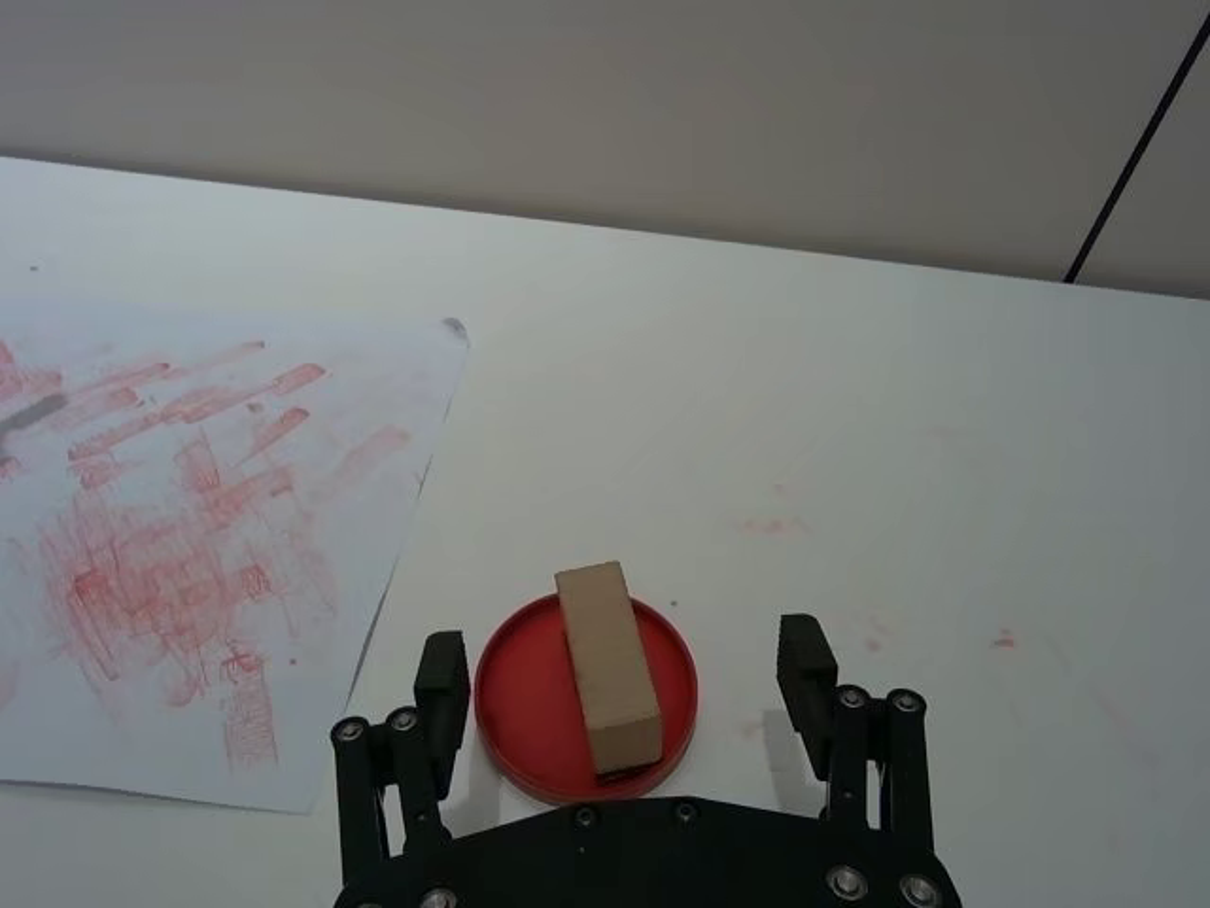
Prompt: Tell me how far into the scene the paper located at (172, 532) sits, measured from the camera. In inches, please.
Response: approximately 9.9 in

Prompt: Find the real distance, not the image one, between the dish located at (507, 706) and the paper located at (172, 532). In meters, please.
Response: approximately 0.136 m

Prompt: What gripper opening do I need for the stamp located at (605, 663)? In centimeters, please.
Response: approximately 1.9 cm

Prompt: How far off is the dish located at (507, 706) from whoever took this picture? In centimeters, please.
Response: approximately 20.9 cm

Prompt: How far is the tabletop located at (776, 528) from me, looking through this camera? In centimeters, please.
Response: approximately 26.8 cm

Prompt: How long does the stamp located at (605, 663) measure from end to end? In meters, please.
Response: approximately 0.055 m

